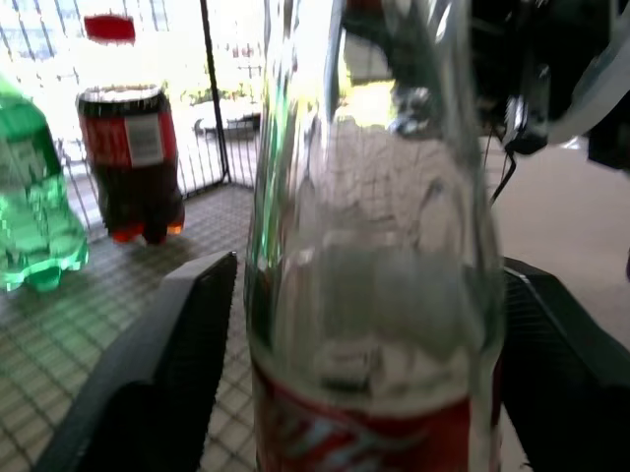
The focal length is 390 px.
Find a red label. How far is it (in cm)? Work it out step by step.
Pixel: (134, 142)
Opposite edges: (127, 117), (129, 166)
Apparent span = √((129 − 127)² + (166 − 117)²) = 49 px
Real span ≈ 3.4 cm
Depth = focal length × real span / apparent span = 390 × 3.4 / 49 = 27.1 cm
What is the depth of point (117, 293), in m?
0.257
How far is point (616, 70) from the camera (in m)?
0.125
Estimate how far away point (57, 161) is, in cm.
24.5
